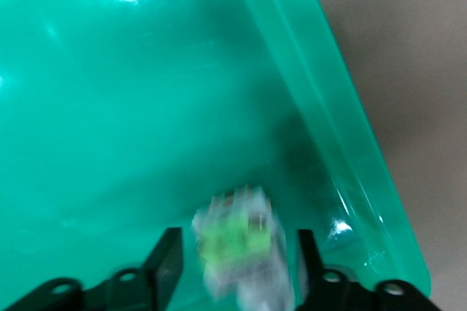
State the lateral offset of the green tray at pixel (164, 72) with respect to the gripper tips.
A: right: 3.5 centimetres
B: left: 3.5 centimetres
B
